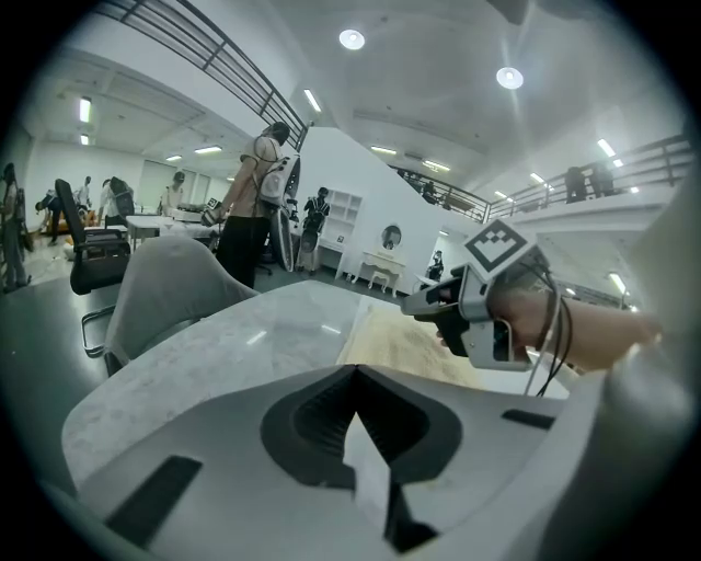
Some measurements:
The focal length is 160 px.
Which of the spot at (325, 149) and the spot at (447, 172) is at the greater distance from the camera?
The spot at (447, 172)
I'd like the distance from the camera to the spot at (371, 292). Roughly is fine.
About 3.5 m
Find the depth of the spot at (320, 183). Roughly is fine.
About 3.8 m
